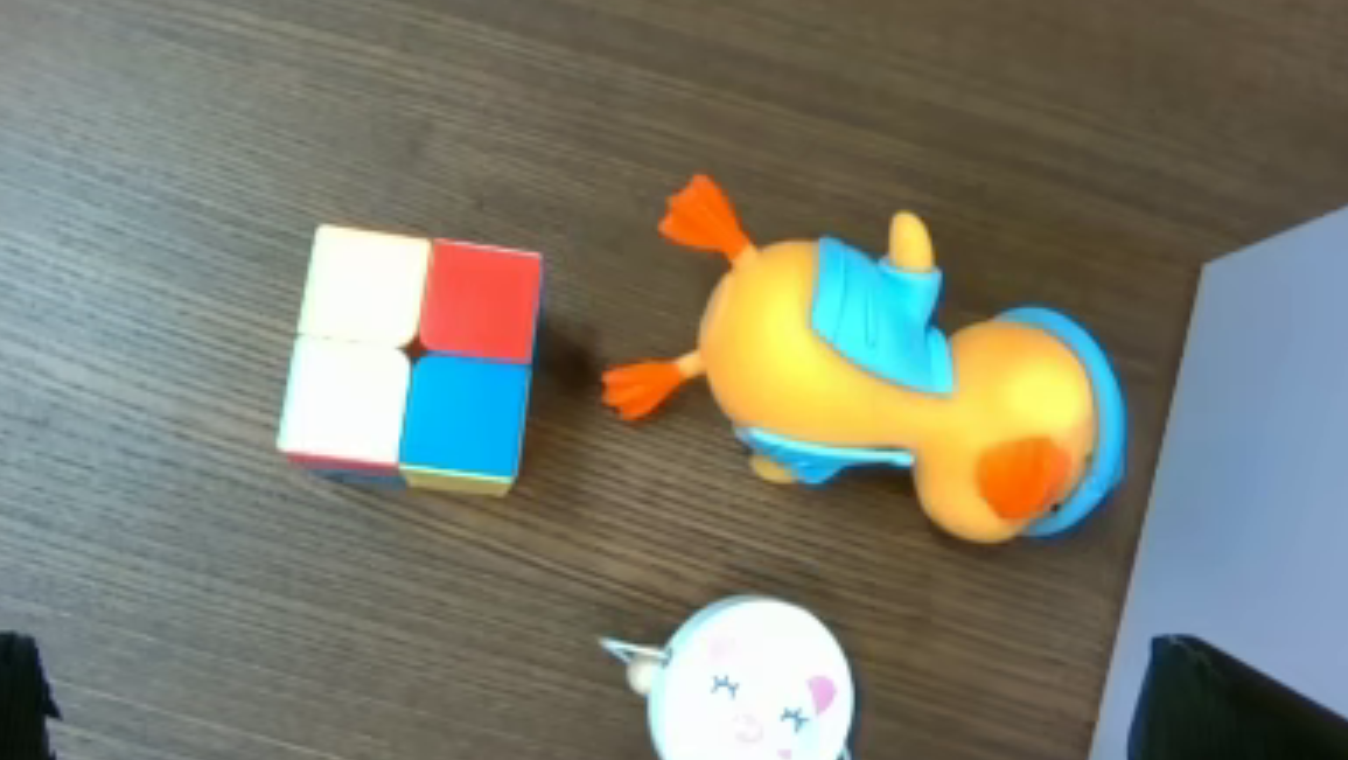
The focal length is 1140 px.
### How far should the jaws open to grab the cube located at (467, 390)? Report lengths in inches.
0.9 inches

